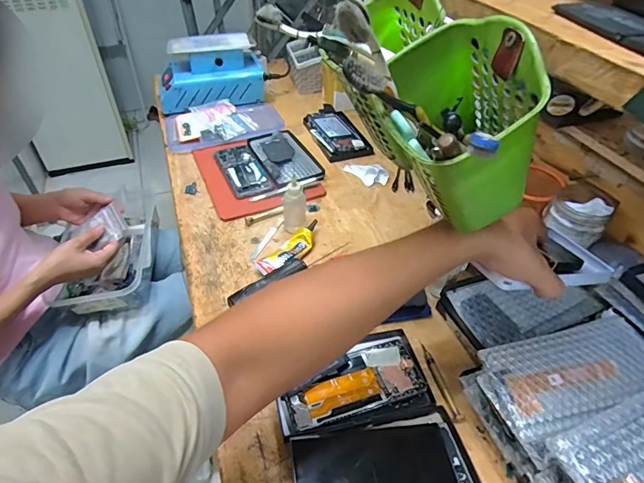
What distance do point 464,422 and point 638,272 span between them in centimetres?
24.9

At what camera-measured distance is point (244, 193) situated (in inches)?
28.63

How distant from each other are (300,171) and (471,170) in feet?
1.73

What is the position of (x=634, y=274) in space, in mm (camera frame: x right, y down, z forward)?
(335, 36, 462)

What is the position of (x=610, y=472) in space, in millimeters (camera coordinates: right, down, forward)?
(222, 179, 331)

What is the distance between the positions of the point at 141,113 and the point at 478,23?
2190 mm

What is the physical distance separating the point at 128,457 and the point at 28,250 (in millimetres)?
620

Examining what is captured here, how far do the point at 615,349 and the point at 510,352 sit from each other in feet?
0.34

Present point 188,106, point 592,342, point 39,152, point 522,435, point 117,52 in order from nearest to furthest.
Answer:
point 522,435
point 592,342
point 188,106
point 39,152
point 117,52

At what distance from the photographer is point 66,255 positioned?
0.59 m

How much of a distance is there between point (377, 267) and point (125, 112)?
207.2 cm

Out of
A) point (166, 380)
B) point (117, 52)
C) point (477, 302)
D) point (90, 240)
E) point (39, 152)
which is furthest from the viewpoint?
point (117, 52)

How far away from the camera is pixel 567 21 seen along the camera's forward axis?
0.790ft

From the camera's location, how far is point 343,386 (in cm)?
48.1

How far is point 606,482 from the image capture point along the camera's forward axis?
32.5cm

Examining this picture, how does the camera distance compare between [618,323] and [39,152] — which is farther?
[39,152]

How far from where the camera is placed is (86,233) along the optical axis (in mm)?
630

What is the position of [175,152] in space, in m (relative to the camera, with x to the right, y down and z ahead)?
(-0.302, -0.182, 0.824)

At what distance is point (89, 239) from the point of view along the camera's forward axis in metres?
0.63

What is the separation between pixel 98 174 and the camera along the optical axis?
179.9cm

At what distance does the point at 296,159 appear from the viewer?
784 mm

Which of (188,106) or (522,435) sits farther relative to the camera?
(188,106)

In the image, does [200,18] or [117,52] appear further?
[117,52]
